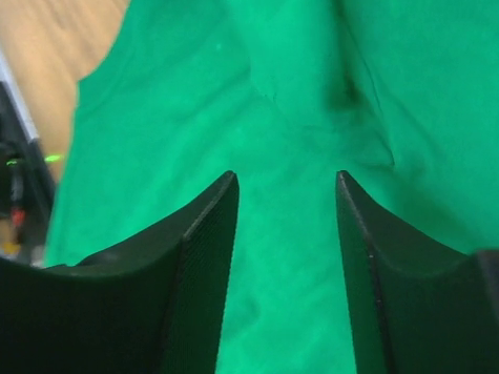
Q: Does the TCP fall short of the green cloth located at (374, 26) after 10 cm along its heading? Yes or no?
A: no
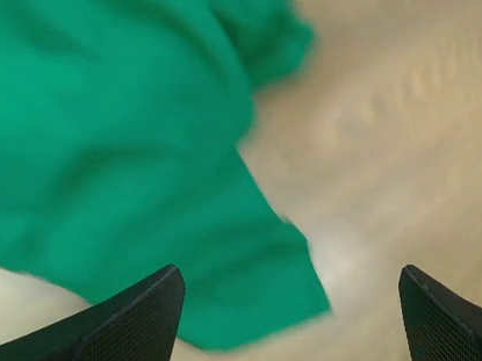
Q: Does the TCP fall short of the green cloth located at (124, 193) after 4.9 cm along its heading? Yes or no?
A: yes
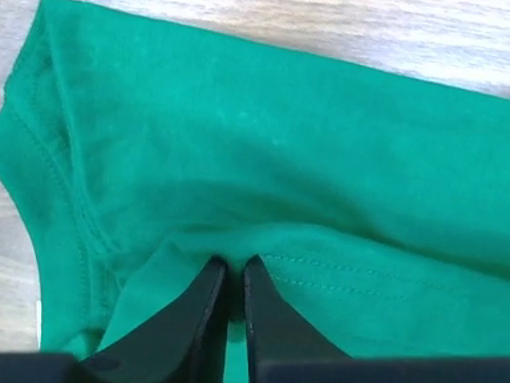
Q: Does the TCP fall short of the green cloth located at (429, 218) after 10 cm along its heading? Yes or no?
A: no
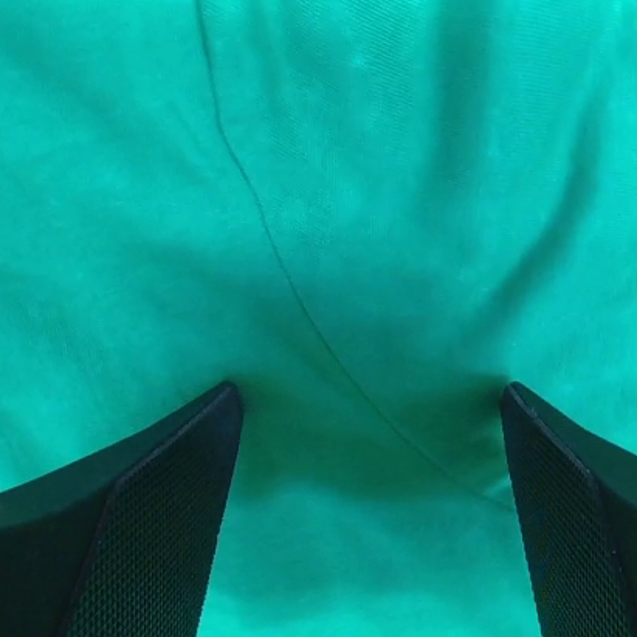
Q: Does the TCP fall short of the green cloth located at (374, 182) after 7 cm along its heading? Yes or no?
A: no
